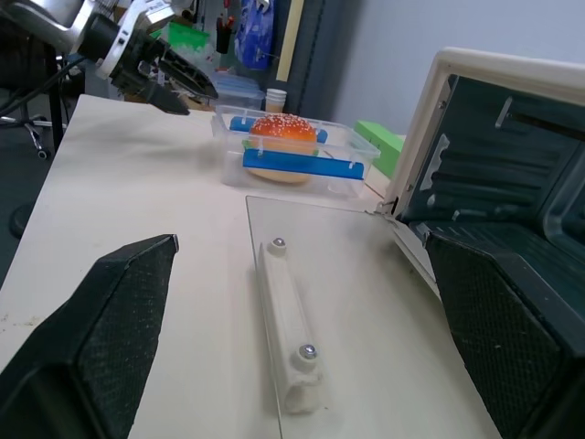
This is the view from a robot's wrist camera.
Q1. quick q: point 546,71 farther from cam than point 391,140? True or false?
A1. False

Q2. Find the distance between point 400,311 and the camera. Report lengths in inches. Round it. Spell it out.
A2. Eleven inches

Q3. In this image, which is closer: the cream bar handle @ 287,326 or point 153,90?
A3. The cream bar handle @ 287,326

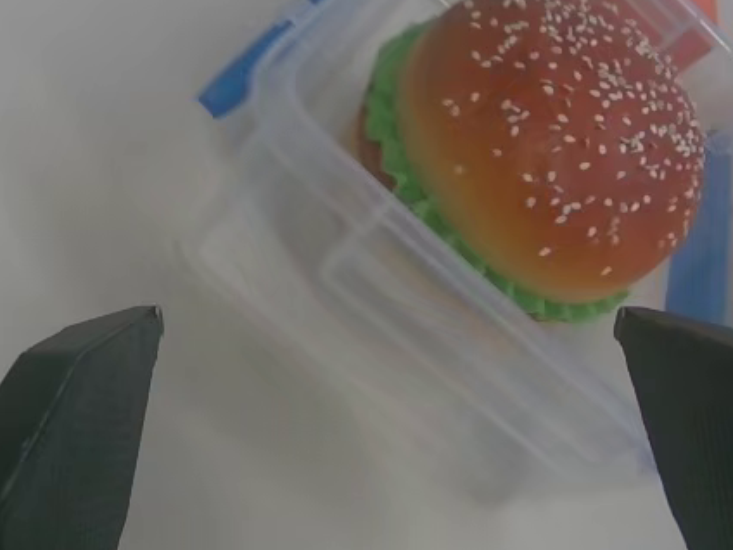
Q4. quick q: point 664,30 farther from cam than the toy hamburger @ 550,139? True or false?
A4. True

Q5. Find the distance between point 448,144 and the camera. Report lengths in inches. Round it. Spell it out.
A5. Seven inches

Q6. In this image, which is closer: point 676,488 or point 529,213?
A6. Point 676,488

